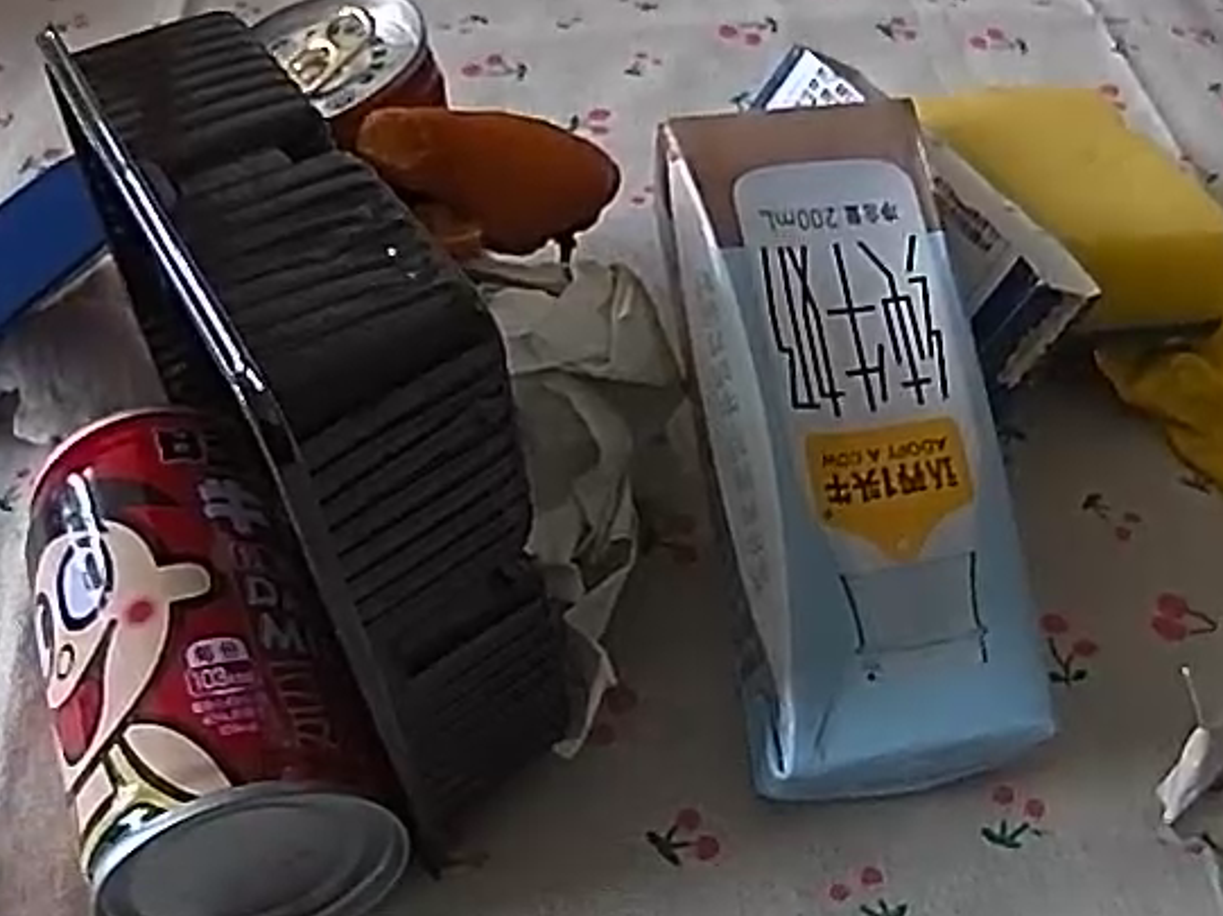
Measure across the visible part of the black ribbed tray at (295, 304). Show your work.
Real size: about 13.4 cm
Edges: (153, 27), (543, 747)
Size in the image = sqrt((543 - 153)^2 + (747 - 27)^2) = 819 px
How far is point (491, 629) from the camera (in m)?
0.202
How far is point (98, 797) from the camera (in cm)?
19.1
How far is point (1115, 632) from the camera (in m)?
0.265
